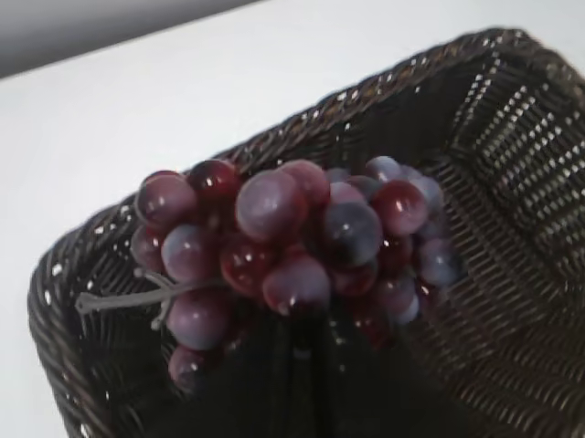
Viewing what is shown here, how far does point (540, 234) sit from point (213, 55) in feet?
0.89

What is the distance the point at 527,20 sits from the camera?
1.241ft

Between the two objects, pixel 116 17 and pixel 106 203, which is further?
pixel 116 17

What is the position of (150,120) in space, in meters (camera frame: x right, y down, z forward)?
(-0.105, -0.062, 0.326)

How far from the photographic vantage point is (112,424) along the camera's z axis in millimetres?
192

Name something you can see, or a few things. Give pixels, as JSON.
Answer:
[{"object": "grape", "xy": [291, 234]}]

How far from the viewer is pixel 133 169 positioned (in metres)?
0.31

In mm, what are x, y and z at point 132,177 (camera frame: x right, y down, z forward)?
(-111, -20, 310)

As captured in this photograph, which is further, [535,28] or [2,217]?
[535,28]

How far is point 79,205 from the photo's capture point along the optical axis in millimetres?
301

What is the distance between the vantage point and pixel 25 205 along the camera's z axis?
0.981 feet

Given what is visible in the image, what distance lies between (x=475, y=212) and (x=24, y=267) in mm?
304

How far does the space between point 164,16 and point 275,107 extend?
0.411 ft

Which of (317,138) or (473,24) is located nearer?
(317,138)

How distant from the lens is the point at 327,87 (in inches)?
13.69

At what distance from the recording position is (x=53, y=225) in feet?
0.97

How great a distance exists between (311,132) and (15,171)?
0.22 metres

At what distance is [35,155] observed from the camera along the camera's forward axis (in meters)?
0.31
